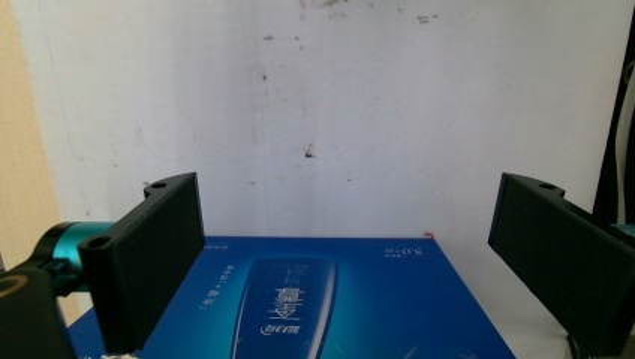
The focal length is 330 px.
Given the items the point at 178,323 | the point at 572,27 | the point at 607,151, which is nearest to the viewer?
the point at 178,323

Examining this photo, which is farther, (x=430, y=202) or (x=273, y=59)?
(x=430, y=202)

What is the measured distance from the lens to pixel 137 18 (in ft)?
0.873

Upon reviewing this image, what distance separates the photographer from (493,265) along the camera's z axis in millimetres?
308

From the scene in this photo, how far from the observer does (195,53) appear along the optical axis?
0.271 meters

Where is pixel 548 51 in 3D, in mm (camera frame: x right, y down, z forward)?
(187, -104, 261)

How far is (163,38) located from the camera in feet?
0.882

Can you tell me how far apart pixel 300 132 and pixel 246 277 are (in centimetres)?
12.8

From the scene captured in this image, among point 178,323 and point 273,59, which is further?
point 273,59

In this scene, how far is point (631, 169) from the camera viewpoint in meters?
0.282

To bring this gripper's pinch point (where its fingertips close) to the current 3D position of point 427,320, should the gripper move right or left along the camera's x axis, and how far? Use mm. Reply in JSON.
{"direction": "right", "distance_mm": 55}

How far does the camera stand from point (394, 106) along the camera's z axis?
0.905 feet

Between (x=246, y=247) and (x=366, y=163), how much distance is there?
5.06 inches

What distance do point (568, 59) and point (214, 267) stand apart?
0.329 metres

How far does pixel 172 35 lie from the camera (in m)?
0.268

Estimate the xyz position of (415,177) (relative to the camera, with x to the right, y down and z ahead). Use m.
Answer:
(0.087, -0.002, 0.290)

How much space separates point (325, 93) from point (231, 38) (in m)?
0.090

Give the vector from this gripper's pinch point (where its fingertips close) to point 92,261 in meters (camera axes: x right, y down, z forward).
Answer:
(-0.051, 0.008, -0.054)

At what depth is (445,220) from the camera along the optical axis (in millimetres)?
299

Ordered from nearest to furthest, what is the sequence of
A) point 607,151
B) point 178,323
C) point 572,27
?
1. point 178,323
2. point 572,27
3. point 607,151

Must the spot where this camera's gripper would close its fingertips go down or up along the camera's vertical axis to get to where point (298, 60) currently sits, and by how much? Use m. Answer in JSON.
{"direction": "up", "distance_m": 0.106}

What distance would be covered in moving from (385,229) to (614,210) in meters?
0.208

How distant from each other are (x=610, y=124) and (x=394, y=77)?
18.9 cm

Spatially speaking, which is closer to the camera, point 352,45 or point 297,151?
point 352,45

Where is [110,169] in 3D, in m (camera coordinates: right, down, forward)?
(-0.192, -0.009, 0.298)

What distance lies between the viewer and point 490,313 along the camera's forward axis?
0.321 meters

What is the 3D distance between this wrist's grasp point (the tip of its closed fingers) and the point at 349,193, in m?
0.183
